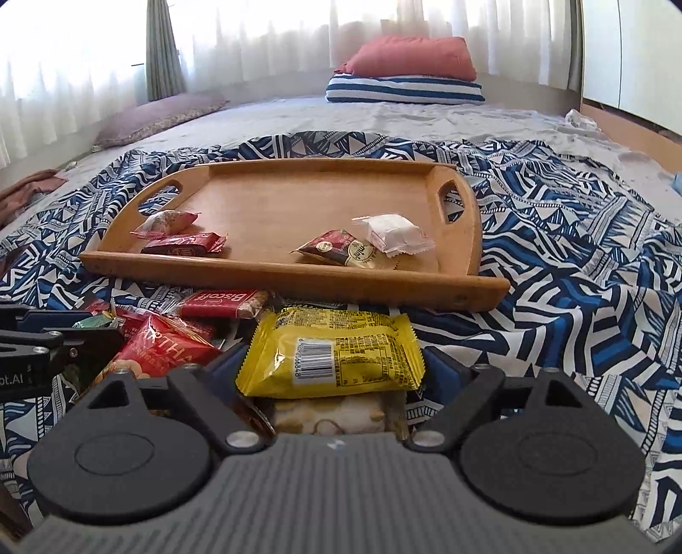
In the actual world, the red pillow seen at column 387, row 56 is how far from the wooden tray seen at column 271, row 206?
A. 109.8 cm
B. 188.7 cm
A

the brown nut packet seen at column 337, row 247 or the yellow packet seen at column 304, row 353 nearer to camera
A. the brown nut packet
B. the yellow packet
B

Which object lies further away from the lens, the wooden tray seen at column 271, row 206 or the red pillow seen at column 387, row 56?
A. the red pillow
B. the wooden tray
A

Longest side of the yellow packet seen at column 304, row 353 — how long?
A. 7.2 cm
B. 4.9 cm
A

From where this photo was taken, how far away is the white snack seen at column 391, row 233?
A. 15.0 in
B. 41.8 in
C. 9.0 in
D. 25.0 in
C

